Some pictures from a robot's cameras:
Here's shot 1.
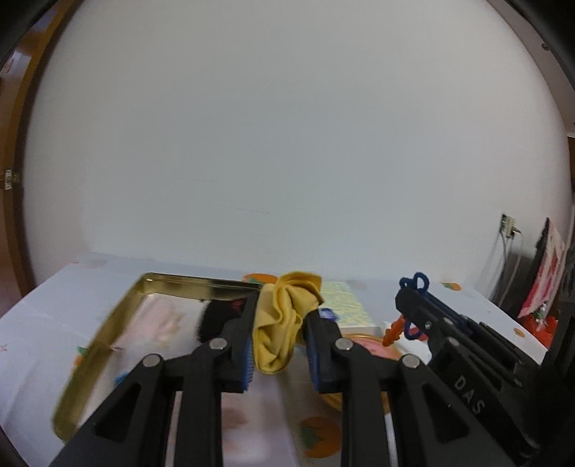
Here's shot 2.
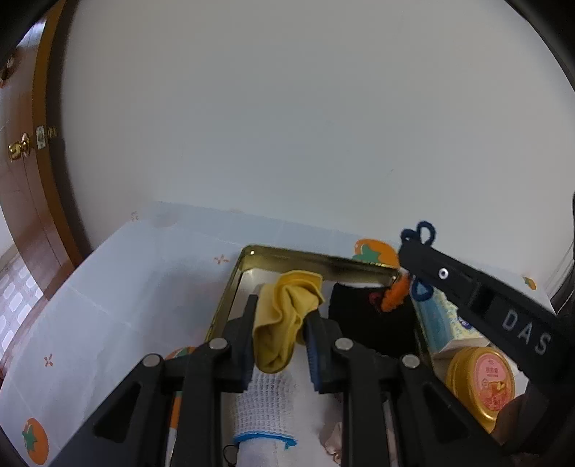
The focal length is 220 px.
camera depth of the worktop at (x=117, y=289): 8.6 inches
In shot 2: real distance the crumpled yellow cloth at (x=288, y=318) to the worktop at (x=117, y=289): 10.1 inches
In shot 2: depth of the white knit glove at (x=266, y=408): 4.5 inches
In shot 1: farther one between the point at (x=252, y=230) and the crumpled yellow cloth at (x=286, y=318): The point at (x=252, y=230)
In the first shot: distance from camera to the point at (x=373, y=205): 18.6 inches
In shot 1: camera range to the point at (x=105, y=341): 6.0 inches
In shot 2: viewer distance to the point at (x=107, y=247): 10.9 inches
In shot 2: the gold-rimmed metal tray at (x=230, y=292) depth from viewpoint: 8.0 inches
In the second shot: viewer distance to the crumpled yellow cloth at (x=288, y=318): 3.6 inches
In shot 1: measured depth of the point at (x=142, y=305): 10.2 inches
